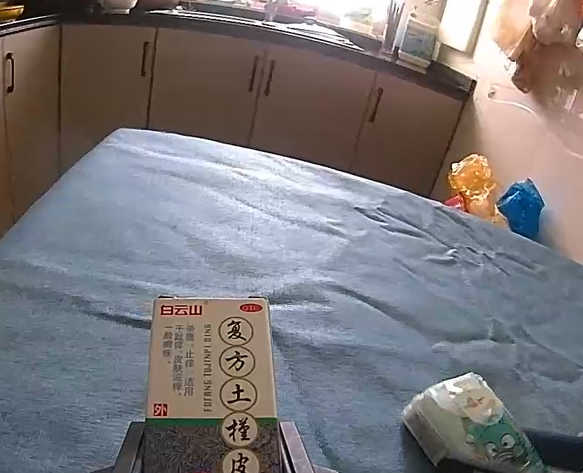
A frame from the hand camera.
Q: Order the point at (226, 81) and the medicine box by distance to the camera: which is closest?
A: medicine box
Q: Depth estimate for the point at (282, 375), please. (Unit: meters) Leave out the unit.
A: 0.204
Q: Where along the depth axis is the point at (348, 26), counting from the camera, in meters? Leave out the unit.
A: 1.787
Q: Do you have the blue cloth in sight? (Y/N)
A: Y
